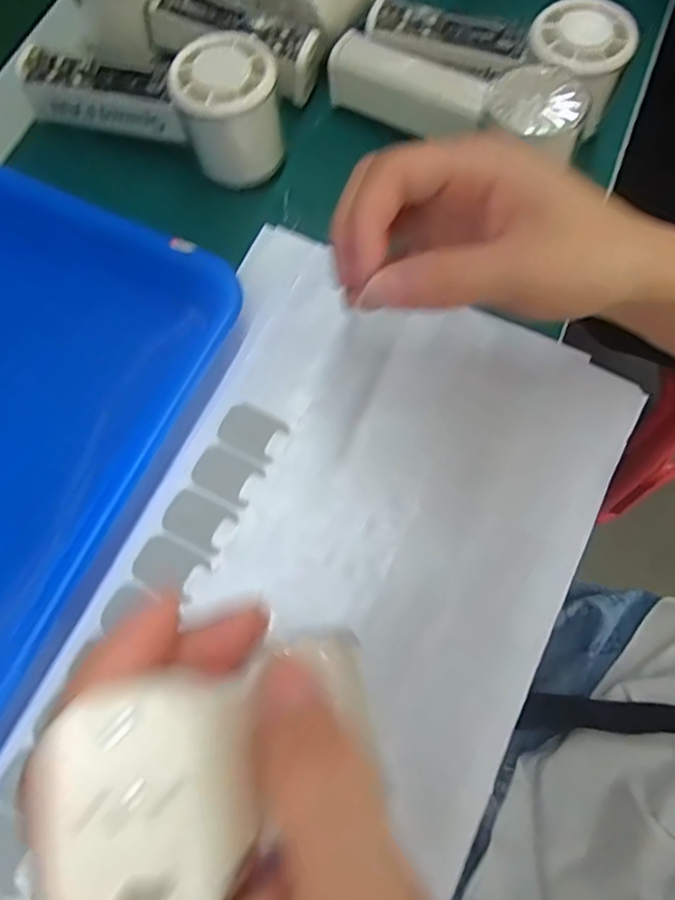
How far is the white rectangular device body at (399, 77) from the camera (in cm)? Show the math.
Edge pixels: (327, 61), (480, 119)
True size ≈ 9.7 cm
Size in the image = √((480 - 327)² + (119 - 61)²) = 164 px
Focal length ≈ 620 px
Distance = focal length × true size / size in the image = 620 × 9.7 / 164 = 36.7 cm
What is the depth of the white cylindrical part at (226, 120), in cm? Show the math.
Edge pixels: (231, 31), (231, 189)
True size ≈ 9.0 cm
Size in the image = 189 - 31 = 158 px
Distance = focal length × true size / size in the image = 620 × 9.0 / 158 = 35.3 cm
